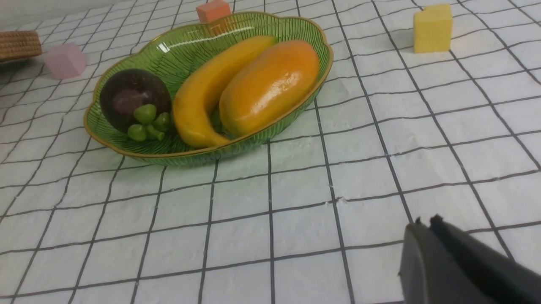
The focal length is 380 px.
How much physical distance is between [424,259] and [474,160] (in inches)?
8.95

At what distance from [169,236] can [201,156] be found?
67 millimetres

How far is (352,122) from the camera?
345mm

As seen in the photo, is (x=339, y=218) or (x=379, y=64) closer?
(x=339, y=218)

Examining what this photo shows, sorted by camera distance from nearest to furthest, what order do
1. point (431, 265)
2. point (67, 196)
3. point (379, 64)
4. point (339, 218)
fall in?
point (431, 265) → point (339, 218) → point (67, 196) → point (379, 64)

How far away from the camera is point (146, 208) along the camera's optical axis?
31.9cm

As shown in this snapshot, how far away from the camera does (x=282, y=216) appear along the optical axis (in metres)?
0.28

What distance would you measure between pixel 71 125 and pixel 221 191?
9.18 inches

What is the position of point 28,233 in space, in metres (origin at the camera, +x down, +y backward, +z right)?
(0.063, -0.327, -0.213)

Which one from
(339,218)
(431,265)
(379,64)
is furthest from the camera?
(379,64)

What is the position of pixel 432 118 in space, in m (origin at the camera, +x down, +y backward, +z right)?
(-0.035, -0.328, 0.131)

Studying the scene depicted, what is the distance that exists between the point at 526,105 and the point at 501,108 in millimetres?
19

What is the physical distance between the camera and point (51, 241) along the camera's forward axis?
0.32 meters

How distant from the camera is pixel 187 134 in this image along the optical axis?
33.1 centimetres

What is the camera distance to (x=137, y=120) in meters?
0.35

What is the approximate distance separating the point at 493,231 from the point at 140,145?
0.30 metres

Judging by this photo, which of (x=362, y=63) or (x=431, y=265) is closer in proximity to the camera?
(x=431, y=265)

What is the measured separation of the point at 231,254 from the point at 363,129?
156 mm

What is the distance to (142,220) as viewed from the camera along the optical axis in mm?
311

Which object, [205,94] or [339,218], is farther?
[205,94]

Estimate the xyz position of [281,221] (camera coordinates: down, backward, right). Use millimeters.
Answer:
(46, -281, 2)

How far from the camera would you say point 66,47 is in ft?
1.73

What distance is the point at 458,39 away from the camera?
406 mm
